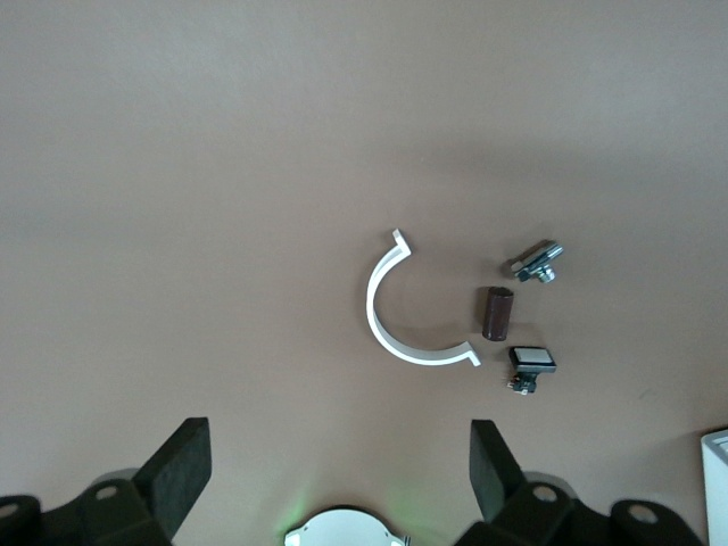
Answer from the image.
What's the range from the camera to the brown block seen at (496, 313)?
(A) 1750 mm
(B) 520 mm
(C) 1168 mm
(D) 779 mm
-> B
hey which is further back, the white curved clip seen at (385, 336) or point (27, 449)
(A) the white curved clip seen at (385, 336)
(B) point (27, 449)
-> B
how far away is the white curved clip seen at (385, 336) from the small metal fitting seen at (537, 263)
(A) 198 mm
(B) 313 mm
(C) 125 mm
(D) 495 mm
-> A
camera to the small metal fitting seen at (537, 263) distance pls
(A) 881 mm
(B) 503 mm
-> B
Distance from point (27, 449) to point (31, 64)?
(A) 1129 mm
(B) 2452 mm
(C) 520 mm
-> C
